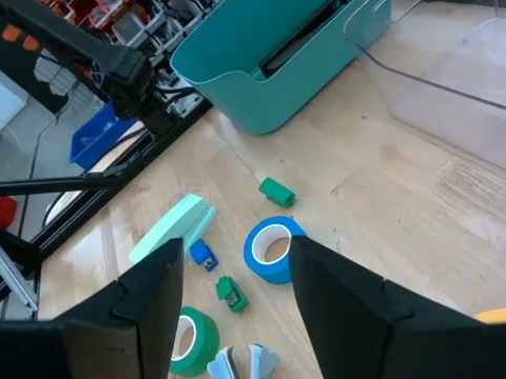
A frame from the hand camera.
### Which horizontal direction in the frame leads the blue tape roll located at (275, 227) to the green tape roll located at (191, 361)?
left

### Which vertical direction in the frame gets the blue tape roll located at (275, 227) over to the green tape roll located at (191, 361)?
down

